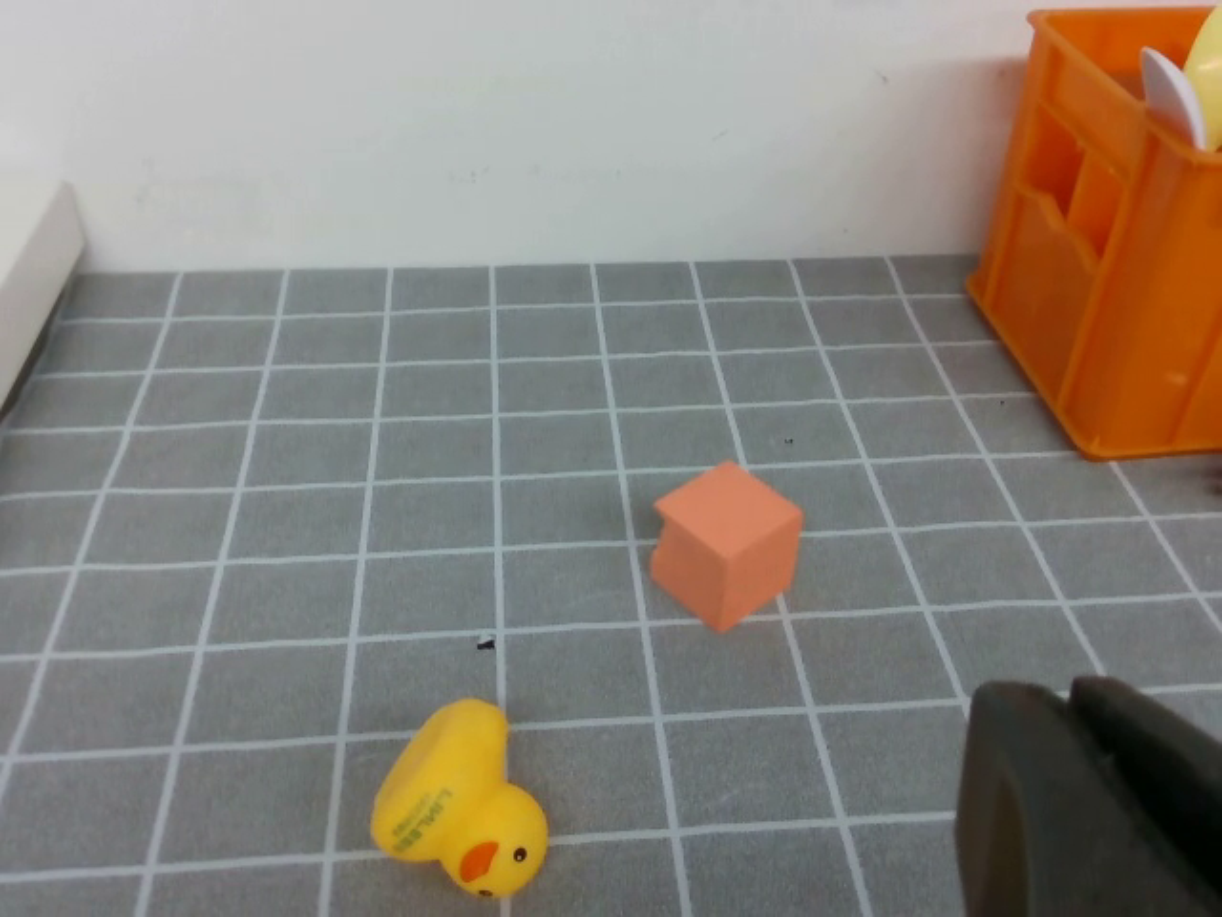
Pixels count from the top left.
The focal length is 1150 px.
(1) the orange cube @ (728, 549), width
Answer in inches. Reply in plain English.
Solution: To fit around the orange cube @ (728, 549), the fingers should spread 2.2 in.
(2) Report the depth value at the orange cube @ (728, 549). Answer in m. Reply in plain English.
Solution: The distance between the lens and the orange cube @ (728, 549) is 0.384 m.
